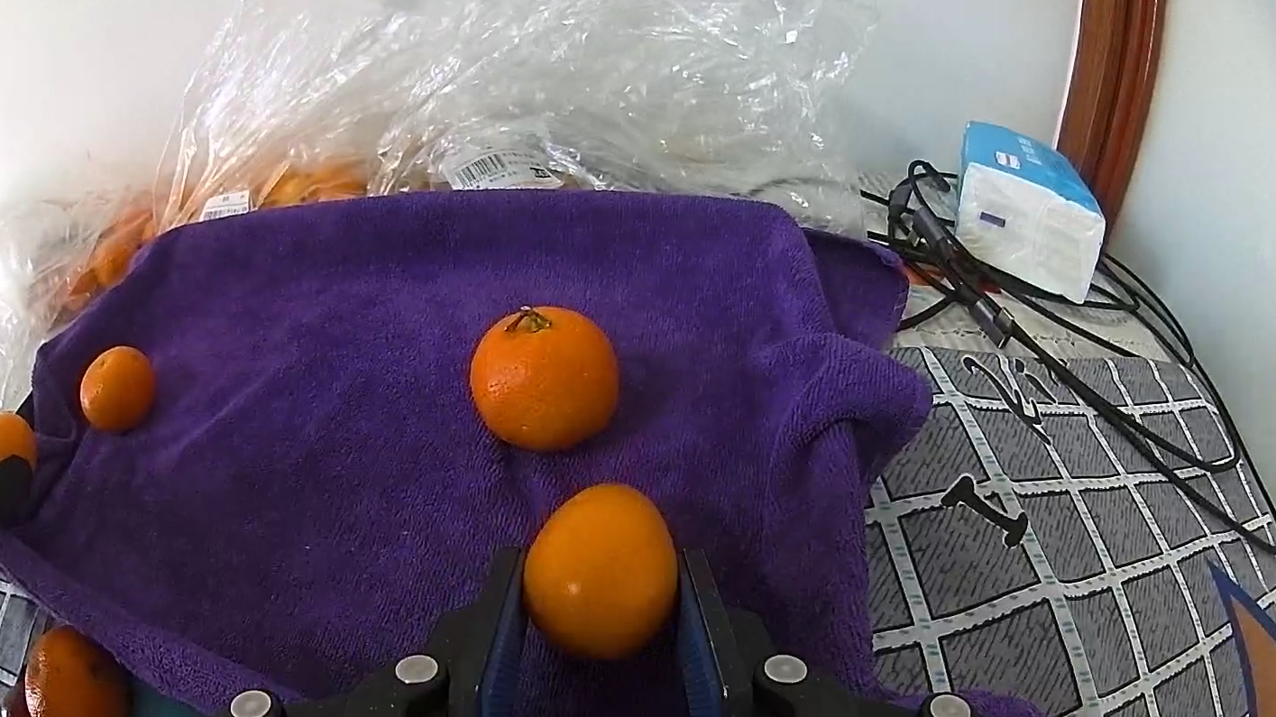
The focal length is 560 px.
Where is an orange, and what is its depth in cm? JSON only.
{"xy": [601, 575], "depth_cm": 10.1}
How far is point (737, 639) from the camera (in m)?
0.09
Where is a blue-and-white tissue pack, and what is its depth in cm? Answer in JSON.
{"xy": [1028, 214], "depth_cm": 21.0}
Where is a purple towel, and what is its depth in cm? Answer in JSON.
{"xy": [311, 491], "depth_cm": 15.5}
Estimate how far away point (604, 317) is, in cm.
20.3
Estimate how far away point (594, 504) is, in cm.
11.3
